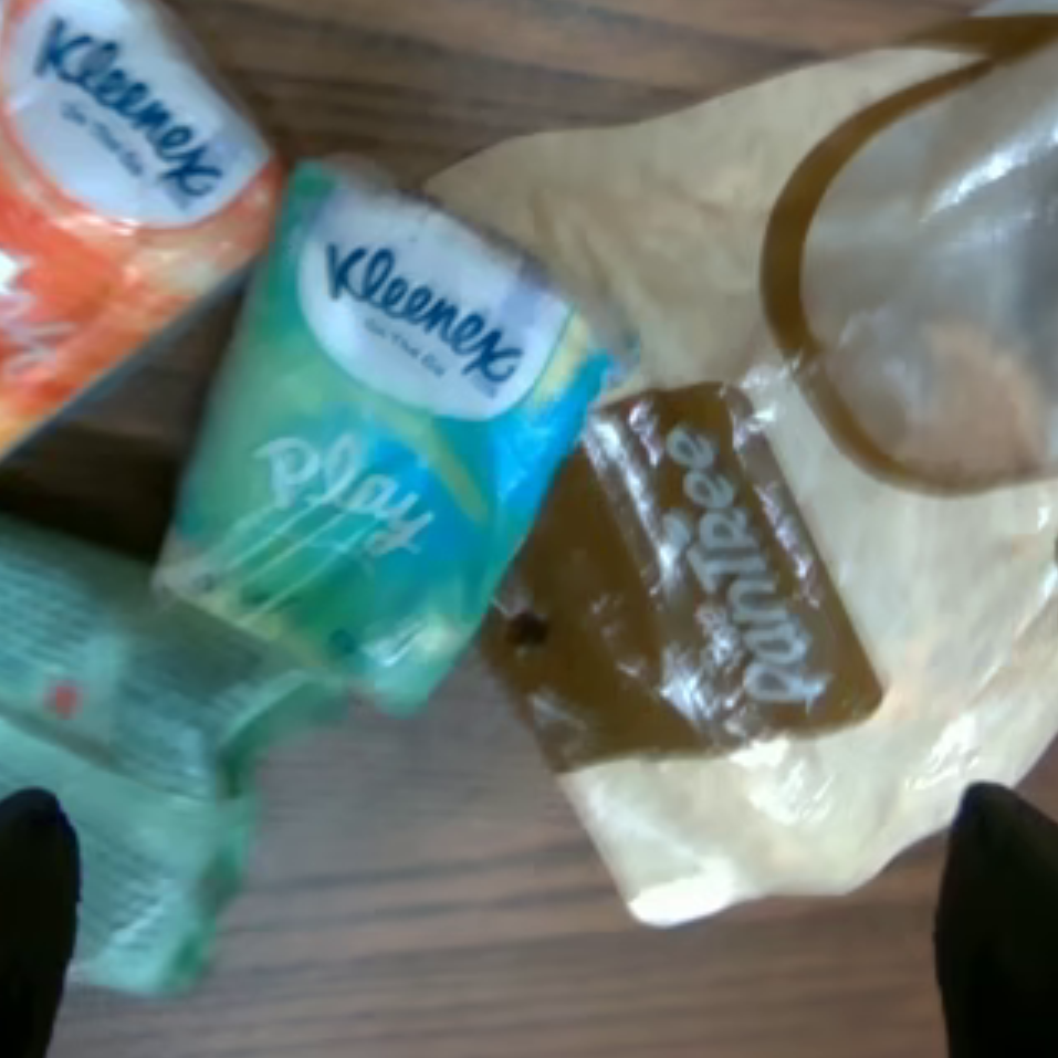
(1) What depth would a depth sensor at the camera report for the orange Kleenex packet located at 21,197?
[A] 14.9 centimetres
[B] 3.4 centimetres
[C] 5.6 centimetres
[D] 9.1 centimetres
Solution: A
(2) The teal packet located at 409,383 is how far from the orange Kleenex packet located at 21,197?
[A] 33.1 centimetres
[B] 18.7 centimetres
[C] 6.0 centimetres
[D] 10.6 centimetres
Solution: C
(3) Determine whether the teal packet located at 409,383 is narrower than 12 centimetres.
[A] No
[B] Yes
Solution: B
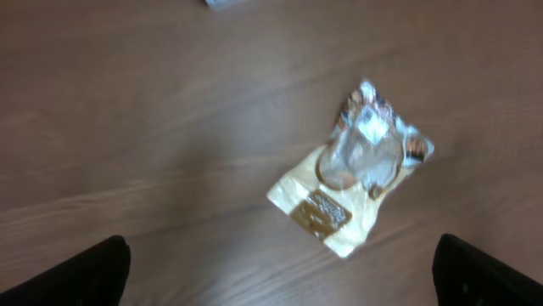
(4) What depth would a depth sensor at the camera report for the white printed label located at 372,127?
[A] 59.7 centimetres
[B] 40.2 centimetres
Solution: B
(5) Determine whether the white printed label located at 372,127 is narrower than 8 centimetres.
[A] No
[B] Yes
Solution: B
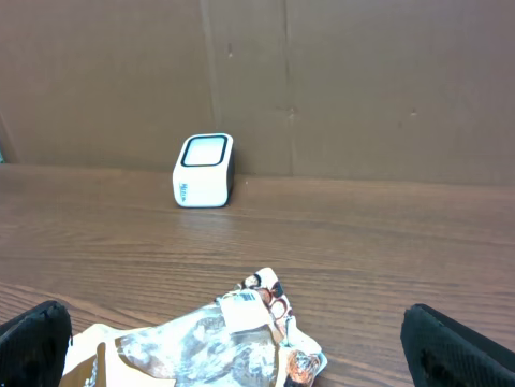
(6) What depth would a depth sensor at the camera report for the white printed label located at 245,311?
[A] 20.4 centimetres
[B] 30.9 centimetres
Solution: B
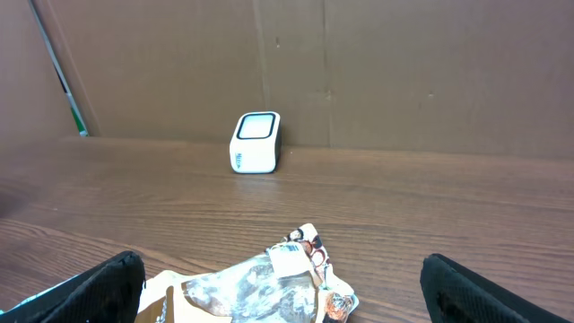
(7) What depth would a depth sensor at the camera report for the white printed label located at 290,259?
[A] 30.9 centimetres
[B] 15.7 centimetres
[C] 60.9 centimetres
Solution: A
